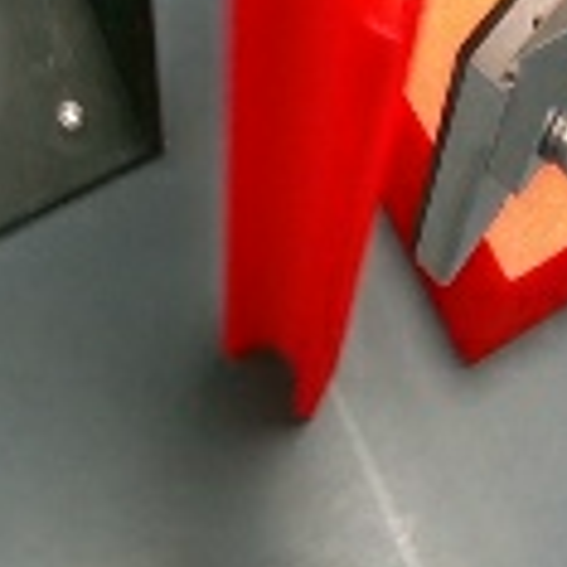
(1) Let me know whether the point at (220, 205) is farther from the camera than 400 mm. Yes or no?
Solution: no
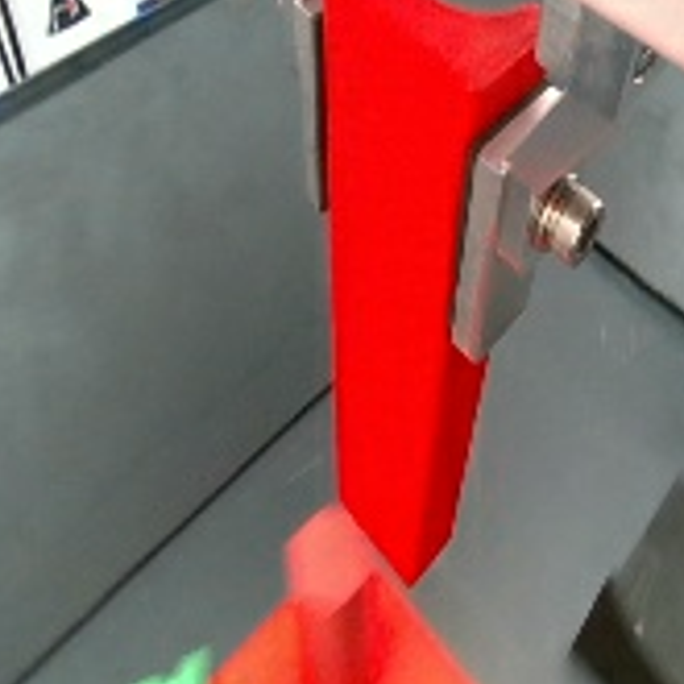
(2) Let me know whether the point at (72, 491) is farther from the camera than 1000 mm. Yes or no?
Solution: no
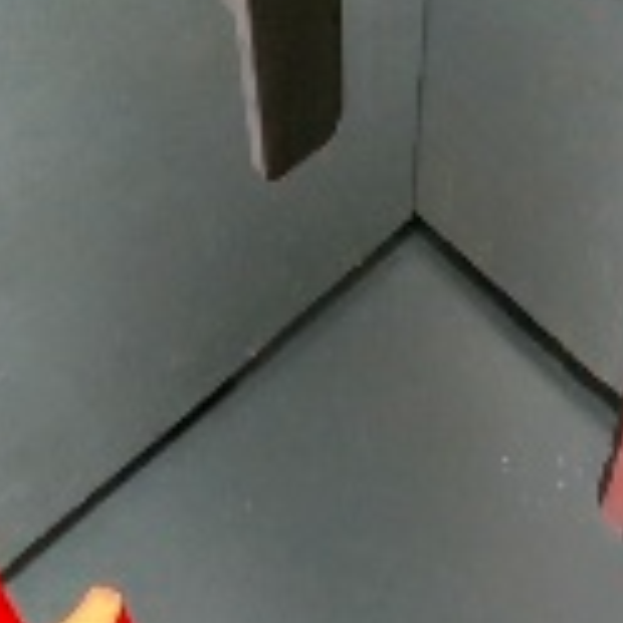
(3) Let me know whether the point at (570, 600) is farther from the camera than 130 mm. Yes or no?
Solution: yes
